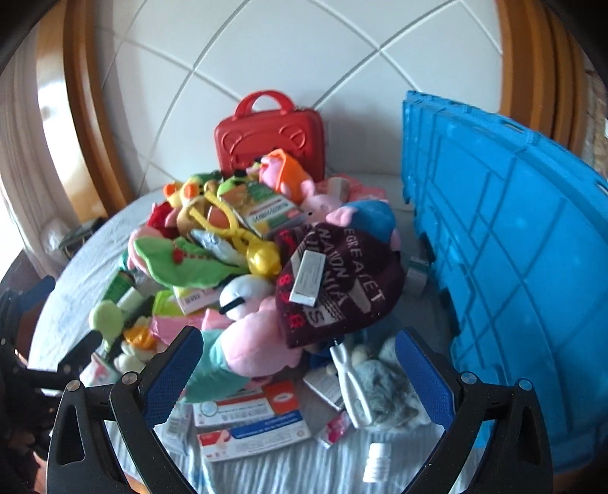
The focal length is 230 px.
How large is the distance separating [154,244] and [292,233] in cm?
21.7

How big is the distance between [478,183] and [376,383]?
8.60 inches

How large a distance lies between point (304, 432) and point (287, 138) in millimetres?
588

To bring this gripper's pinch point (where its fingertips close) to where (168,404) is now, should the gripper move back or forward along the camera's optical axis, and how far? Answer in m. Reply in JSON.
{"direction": "back", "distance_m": 0.061}

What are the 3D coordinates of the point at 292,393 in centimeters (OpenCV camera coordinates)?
(-0.8, 16.2, 25.0)

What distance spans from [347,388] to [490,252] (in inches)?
6.76

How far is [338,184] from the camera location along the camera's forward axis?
0.486 metres

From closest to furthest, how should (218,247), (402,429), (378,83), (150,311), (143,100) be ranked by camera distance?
(402,429)
(218,247)
(150,311)
(378,83)
(143,100)

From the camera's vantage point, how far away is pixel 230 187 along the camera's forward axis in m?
0.436

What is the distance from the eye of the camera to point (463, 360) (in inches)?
7.20

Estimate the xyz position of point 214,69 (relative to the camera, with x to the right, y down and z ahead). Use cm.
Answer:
(-27.6, -61.6, 53.6)

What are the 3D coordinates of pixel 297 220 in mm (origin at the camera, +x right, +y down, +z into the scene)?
(-3, -62, 367)

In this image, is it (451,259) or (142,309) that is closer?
(451,259)

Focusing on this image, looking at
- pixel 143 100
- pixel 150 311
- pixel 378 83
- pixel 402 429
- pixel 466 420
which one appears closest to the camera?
pixel 466 420

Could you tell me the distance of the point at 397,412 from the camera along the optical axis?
185 millimetres

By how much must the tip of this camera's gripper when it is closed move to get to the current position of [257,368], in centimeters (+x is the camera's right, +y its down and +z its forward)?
(-4.5, 7.6, 9.3)

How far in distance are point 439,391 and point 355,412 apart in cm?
12.4

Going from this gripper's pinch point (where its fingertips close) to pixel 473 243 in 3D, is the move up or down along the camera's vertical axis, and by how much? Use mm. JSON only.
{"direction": "up", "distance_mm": 52}

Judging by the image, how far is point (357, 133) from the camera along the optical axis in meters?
0.663

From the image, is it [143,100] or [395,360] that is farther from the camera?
[143,100]

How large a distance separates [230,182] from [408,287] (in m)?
0.387

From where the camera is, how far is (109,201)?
78.5cm

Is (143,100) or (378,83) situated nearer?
(378,83)

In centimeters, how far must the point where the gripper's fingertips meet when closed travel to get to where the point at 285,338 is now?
9.5

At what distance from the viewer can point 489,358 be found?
137mm

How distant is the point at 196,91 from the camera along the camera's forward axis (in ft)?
1.937

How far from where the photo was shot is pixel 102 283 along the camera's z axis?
0.447m
